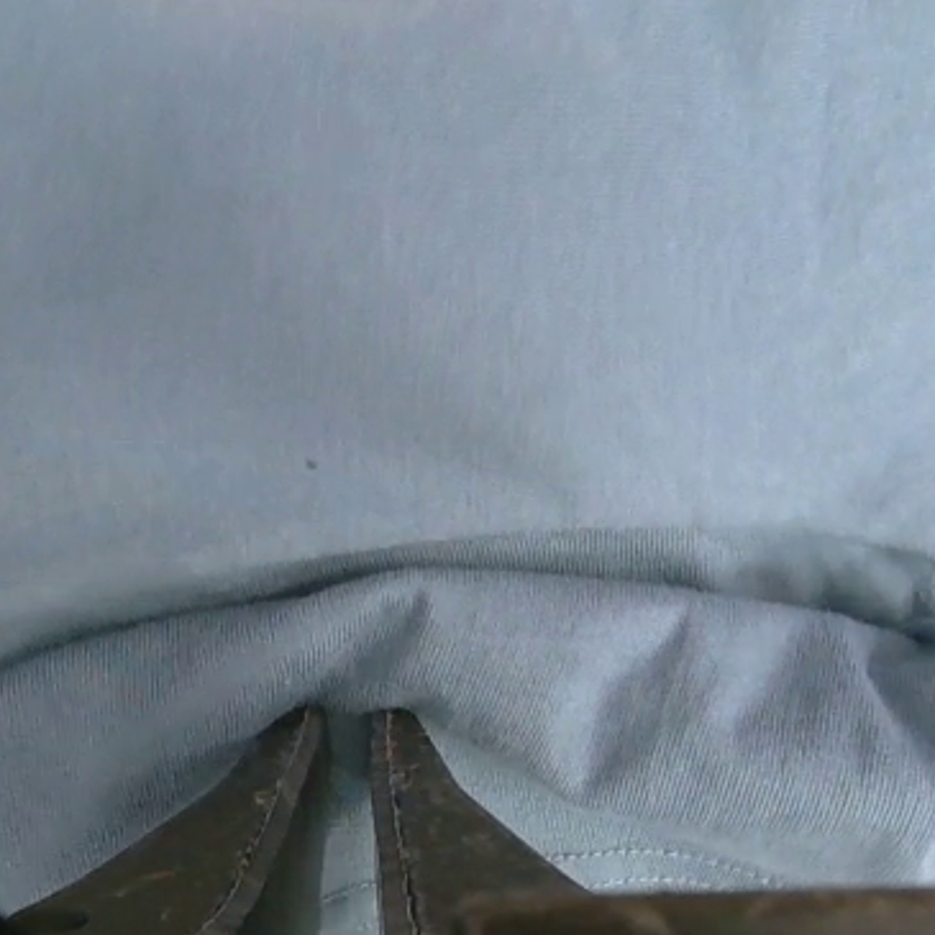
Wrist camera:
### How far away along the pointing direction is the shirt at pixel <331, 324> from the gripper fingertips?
3.2 centimeters

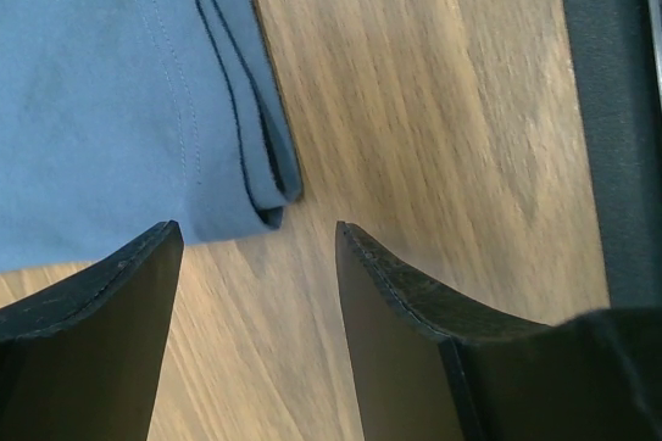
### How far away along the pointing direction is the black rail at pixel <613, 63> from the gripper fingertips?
1.7 centimeters

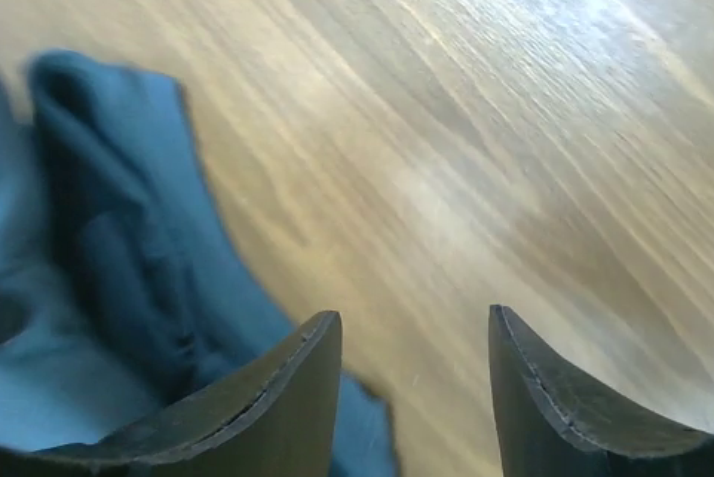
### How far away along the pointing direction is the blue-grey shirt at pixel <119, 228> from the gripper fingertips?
9.3 centimeters

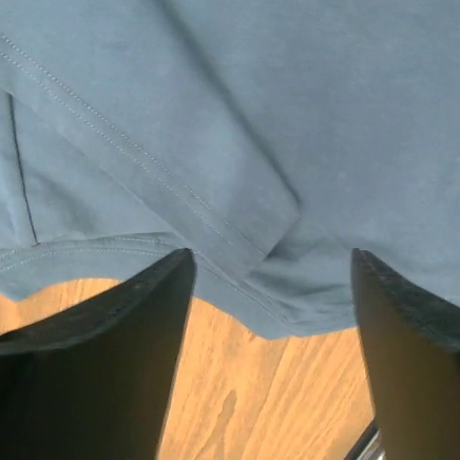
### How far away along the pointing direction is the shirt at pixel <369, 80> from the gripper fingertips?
8.4 centimeters

